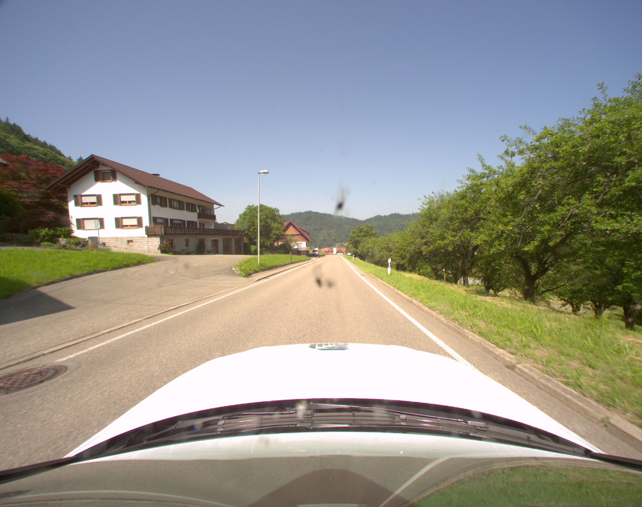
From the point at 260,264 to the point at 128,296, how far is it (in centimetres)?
1226

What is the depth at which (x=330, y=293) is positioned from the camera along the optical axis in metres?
9.10

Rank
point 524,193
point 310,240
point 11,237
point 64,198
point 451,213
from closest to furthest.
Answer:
point 524,193 → point 451,213 → point 11,237 → point 64,198 → point 310,240

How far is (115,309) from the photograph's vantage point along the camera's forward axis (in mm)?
6844

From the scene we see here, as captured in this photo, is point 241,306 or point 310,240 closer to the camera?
point 241,306

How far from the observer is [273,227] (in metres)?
54.8

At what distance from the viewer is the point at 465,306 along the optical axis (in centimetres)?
541

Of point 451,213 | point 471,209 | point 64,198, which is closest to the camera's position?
point 471,209

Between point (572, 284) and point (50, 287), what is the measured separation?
26848 millimetres

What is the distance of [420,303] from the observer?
6.68m

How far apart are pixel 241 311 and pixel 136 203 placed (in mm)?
29816

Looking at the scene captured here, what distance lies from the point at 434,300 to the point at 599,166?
4406 millimetres

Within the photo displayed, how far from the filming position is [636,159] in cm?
502

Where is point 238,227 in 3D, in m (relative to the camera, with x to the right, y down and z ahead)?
(-19.48, -5.55, 53.83)

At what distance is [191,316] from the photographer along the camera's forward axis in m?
6.14

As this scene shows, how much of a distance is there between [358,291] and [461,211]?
5.85 meters

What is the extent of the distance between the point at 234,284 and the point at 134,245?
2395 centimetres

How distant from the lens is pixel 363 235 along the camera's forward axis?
5605 cm

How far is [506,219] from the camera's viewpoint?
6503 mm

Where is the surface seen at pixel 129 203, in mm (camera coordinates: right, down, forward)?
(-23158, -5623, 28427)

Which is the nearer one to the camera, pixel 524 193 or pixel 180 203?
pixel 524 193

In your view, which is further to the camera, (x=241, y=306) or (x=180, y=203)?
(x=180, y=203)

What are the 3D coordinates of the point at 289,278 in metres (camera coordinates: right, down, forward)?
(-2.25, 1.66, 15.22)
